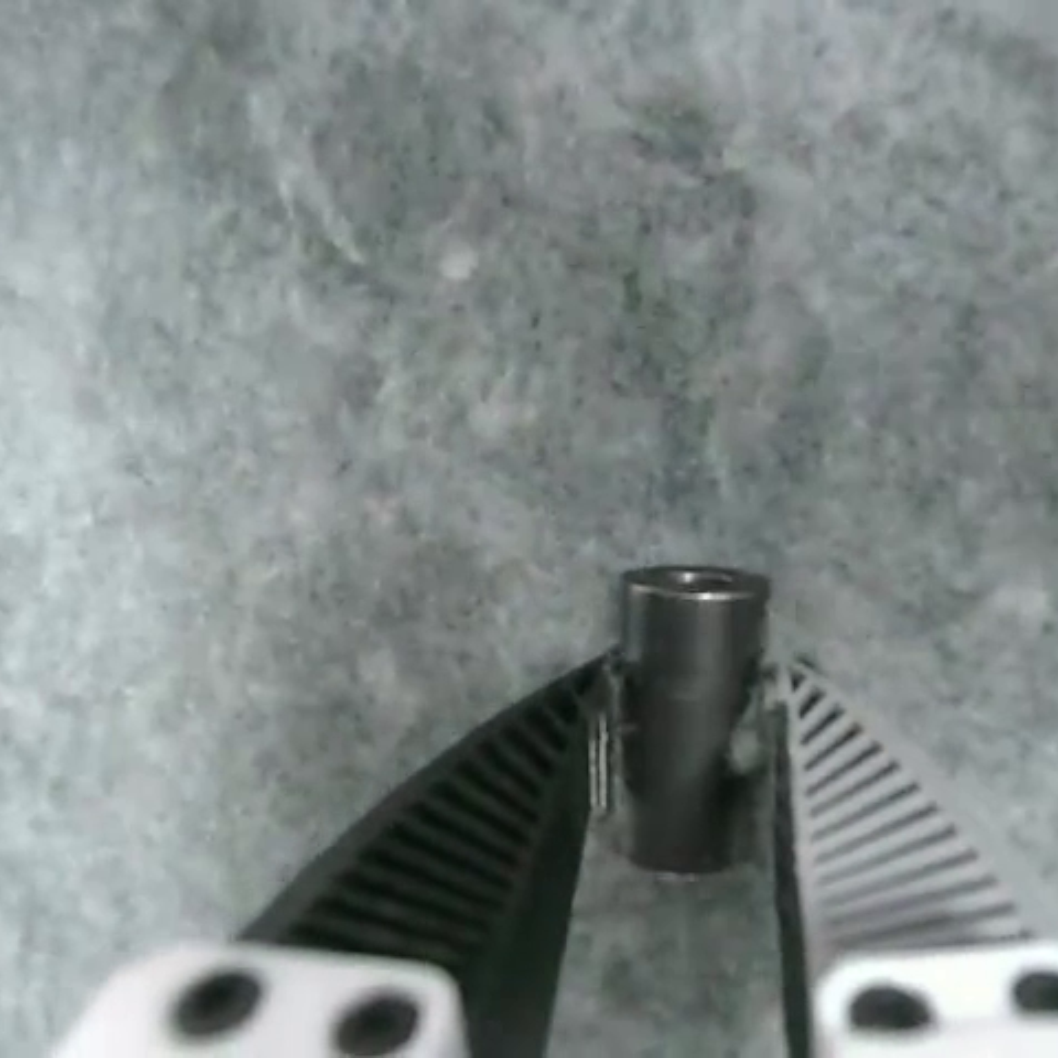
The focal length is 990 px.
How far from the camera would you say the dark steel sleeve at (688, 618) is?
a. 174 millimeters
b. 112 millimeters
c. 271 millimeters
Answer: b
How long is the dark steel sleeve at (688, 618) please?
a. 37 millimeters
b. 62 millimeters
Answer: a
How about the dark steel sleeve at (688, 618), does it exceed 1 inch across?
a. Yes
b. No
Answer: b
